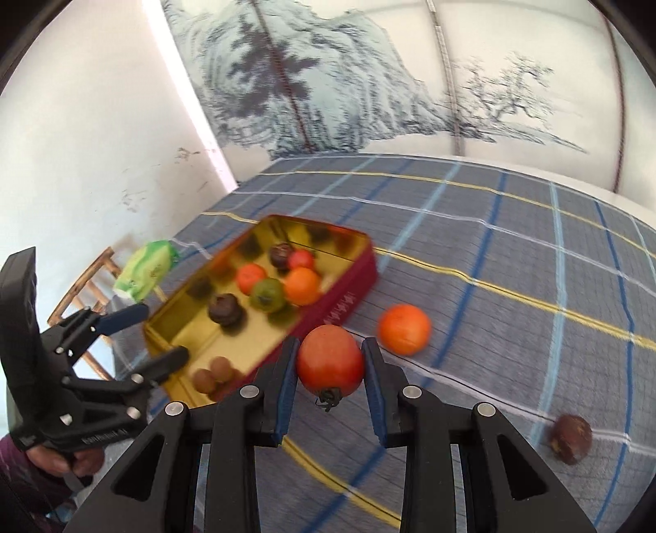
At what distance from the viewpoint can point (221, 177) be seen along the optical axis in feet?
3.686

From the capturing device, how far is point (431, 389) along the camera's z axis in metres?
0.166

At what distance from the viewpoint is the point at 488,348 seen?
0.569 ft

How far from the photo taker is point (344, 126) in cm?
68.6

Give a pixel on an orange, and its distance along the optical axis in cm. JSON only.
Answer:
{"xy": [403, 329], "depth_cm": 18.0}

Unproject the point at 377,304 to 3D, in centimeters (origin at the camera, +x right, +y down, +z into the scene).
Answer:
(4.7, 2.6, 24.2)

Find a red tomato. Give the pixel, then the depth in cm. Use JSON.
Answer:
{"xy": [330, 361], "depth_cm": 9.9}

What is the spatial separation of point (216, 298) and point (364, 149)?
2.182ft

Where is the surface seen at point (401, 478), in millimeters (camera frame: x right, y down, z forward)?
(49, 135, 125)

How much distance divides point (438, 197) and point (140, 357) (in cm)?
50.5

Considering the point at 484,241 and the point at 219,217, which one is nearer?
the point at 484,241

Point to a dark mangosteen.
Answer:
(571, 438)

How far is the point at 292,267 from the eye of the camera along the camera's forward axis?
0.944 feet

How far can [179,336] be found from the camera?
0.924 ft

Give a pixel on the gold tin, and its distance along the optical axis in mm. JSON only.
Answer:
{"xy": [181, 316], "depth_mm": 281}

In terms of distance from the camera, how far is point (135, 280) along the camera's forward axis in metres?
0.351

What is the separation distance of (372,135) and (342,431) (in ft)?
2.471

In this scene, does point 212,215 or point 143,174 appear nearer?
point 212,215

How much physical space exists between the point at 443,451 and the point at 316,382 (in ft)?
0.190

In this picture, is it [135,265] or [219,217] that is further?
[219,217]

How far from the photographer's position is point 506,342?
0.560 ft
